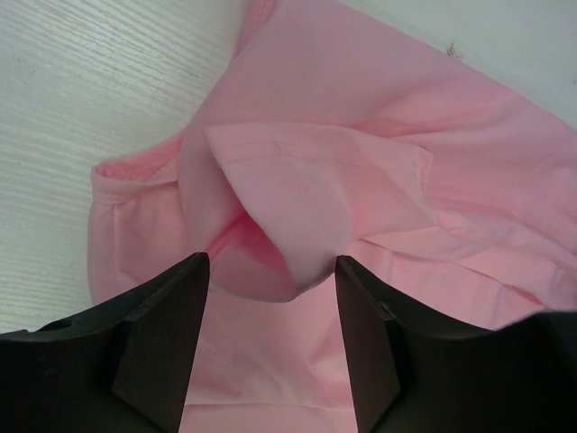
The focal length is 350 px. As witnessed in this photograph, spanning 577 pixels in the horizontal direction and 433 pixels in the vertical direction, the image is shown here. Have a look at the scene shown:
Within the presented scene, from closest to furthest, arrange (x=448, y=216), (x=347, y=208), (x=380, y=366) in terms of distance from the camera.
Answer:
(x=380, y=366)
(x=347, y=208)
(x=448, y=216)

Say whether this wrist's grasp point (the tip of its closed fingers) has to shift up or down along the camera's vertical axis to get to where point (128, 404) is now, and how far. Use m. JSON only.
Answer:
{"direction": "down", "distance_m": 0.022}

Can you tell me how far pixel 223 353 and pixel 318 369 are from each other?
70 mm

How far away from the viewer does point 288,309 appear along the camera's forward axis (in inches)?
9.26

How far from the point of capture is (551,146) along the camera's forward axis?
0.905ft

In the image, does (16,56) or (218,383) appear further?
(218,383)

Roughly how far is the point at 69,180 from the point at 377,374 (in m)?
0.170

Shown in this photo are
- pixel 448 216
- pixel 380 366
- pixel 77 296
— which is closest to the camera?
pixel 380 366

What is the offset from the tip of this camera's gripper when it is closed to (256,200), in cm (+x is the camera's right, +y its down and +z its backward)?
(-0.8, -2.7, -2.2)

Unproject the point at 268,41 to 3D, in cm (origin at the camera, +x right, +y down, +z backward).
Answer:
(-0.9, -9.9, -19.1)

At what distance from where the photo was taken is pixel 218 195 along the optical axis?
7.38 inches

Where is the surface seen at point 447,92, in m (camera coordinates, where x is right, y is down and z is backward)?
(0.108, -0.086, -0.232)

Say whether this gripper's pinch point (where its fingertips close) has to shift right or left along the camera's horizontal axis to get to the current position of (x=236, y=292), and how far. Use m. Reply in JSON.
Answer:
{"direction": "left", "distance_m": 0.021}

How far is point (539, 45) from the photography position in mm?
279

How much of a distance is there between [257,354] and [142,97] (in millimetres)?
168

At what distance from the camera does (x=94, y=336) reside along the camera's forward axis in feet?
0.203

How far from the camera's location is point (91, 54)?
17.0 centimetres

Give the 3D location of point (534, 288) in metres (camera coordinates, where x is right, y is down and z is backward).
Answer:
(0.221, 0.059, -0.309)

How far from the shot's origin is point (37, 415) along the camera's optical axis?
0.172ft

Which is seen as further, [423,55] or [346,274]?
[423,55]

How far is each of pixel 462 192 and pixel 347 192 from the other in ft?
0.361

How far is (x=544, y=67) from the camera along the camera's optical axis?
0.285m

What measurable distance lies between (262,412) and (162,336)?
17.4 centimetres

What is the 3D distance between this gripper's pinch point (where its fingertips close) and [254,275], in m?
0.045

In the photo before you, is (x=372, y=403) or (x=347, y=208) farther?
(x=347, y=208)

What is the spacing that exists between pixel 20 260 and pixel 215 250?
9.6 centimetres

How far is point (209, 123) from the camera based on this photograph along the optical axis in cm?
18.9
